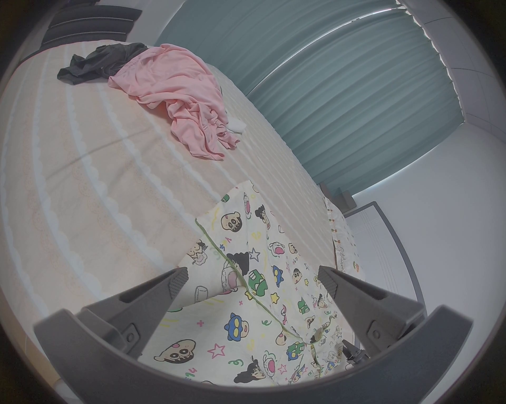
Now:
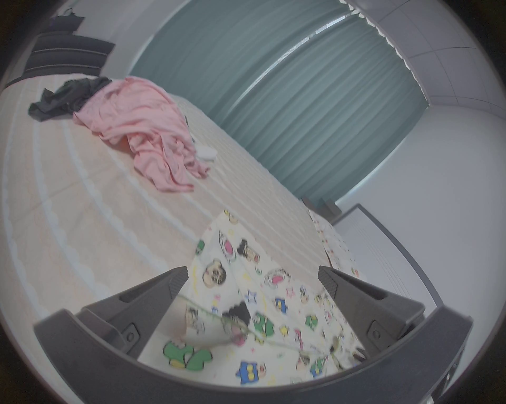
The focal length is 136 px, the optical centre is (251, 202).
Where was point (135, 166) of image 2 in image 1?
[172, 131]
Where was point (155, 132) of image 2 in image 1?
[193, 100]
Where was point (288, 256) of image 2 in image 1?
[298, 234]
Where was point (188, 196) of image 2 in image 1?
[218, 164]
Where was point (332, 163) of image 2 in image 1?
[357, 155]
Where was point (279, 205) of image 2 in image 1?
[297, 187]
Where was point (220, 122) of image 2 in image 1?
[248, 95]
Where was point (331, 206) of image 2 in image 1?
[347, 198]
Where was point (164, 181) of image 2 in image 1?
[198, 148]
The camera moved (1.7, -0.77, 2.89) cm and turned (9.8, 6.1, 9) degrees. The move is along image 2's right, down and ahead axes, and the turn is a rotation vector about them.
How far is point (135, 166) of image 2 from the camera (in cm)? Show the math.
In image 1: (172, 131)
Lens distortion: too large to triangulate
Estimated depth: about 21.3 cm
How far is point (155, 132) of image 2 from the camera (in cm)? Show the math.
In image 1: (193, 100)
Lens distortion: too large to triangulate
Estimated depth: about 23.2 cm
